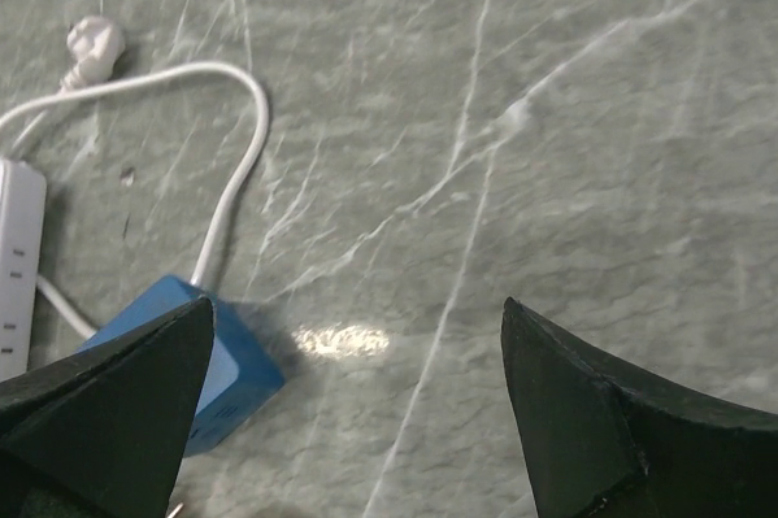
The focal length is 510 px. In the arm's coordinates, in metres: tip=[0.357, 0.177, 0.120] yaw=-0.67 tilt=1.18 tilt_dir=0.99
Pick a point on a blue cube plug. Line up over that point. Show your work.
Blue cube plug: at (242, 377)
Where the gripper would land: (414, 350)
Error right in the image ≈ -0.062 m
Error up in the image ≈ -0.015 m
Image right, in the arm's axes = (cos(yaw), sin(yaw)) = (cos(-0.67), sin(-0.67)) = (0.784, -0.621)
Image up, in the arm's axes = (-sin(yaw), cos(yaw)) = (0.621, 0.784)
Move = error right × image right + error up × image up = -0.062 × (0.784, -0.621) + (-0.015) × (0.621, 0.784) = (-0.058, 0.027) m
New position = tip + move = (0.357, 0.177) + (-0.058, 0.027) = (0.299, 0.204) m
Length of the move = √((-0.058)² + 0.027²) = 0.064 m
Lined up before the move (within 0.02 m)? 0.064 ≥ 0.02, so no
